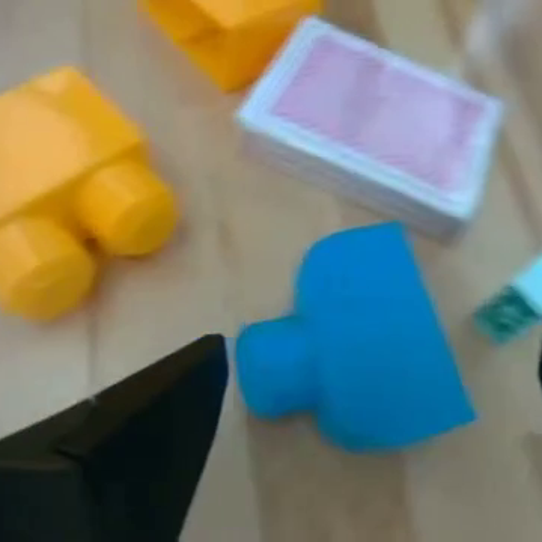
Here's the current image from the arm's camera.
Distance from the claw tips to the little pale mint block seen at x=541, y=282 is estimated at 7.0 centimeters.
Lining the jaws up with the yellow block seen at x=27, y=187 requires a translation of 9.9 centimeters to the left and 3.2 centimeters up.
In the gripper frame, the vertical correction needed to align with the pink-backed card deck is 4.7 centimeters up.
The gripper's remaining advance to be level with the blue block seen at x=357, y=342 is 2.2 centimeters.
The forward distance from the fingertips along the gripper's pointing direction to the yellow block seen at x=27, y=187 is 3.8 centimeters.
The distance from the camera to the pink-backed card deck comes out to 18.5 centimeters.
